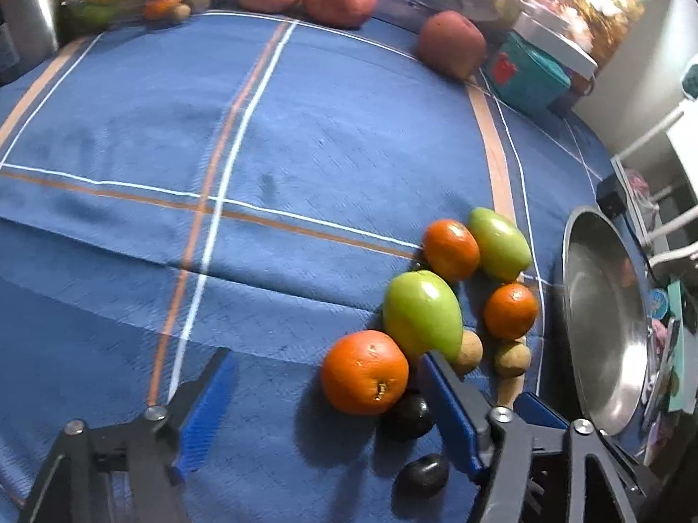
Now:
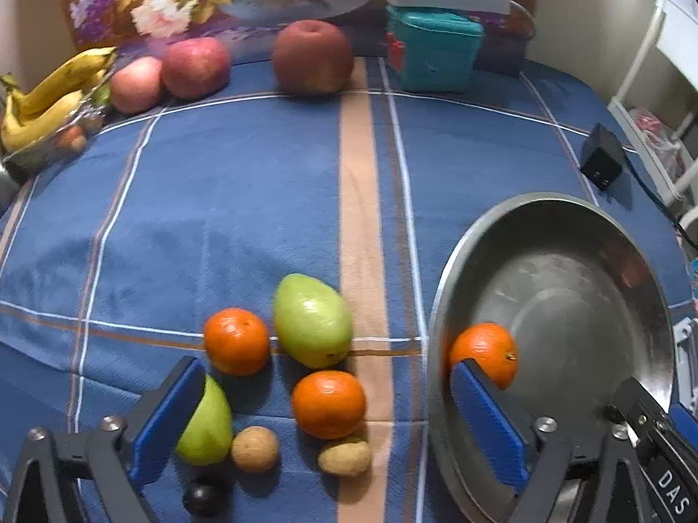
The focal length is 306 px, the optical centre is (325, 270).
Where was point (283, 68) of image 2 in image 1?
[438, 43]
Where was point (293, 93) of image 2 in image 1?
[431, 64]
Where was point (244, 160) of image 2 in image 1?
[408, 101]
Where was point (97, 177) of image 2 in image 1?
[215, 51]
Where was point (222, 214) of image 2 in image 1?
[402, 139]
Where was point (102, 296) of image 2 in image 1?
[246, 175]
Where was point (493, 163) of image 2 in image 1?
[557, 177]
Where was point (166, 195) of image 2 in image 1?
[331, 98]
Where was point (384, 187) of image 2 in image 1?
[509, 168]
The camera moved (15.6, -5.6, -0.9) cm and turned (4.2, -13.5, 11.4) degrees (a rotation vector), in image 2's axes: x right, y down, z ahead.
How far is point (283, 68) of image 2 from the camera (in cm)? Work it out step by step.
Same point in image 1: (438, 43)
Lens distortion: too large to triangulate
Depth by eye ≈ 22.3 cm
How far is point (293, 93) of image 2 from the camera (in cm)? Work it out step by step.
Same point in image 1: (431, 64)
Lens distortion: too large to triangulate
Depth by eye ≈ 25.0 cm
